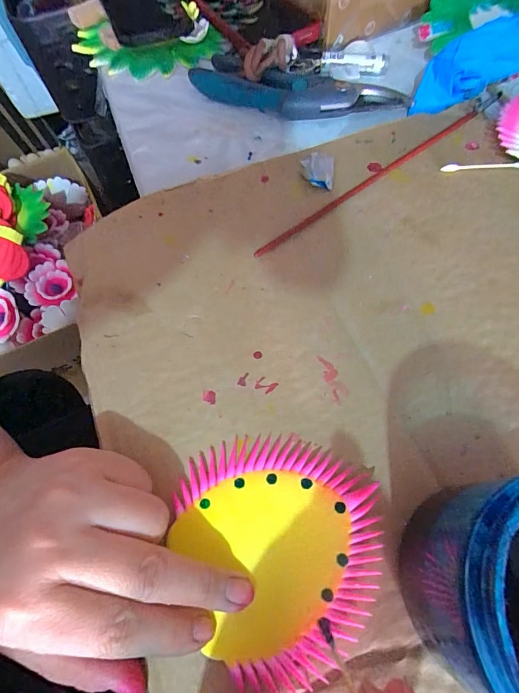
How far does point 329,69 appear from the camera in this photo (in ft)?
1.086

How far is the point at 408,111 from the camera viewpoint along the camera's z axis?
310mm

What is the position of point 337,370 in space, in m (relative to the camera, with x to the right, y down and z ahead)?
(0.046, 0.014, 0.216)

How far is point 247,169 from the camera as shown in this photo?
293mm

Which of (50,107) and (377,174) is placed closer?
(377,174)

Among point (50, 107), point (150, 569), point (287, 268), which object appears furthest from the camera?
point (50, 107)

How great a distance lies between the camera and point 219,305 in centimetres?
23.6

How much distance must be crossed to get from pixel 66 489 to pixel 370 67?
41.6cm

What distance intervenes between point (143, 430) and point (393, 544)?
0.143 metres

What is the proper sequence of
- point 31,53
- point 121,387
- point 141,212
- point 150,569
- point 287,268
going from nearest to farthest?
1. point 150,569
2. point 121,387
3. point 287,268
4. point 141,212
5. point 31,53

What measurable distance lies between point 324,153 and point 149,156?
152 millimetres

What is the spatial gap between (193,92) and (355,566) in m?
0.408

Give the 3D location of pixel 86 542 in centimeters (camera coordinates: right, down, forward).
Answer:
(-6.9, 7.9, 14.7)

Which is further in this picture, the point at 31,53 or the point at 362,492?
the point at 31,53

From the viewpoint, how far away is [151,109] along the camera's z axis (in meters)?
0.337

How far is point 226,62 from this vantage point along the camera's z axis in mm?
337

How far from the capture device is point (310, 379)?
21.4cm

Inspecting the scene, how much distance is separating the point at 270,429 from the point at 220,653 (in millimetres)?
99

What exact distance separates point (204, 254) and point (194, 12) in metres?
0.322

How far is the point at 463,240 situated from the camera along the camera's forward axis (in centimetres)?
24.8

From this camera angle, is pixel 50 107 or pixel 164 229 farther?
pixel 50 107

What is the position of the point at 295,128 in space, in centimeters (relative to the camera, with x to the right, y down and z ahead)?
(3.2, -19.9, 32.1)

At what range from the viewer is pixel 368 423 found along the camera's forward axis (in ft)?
0.664
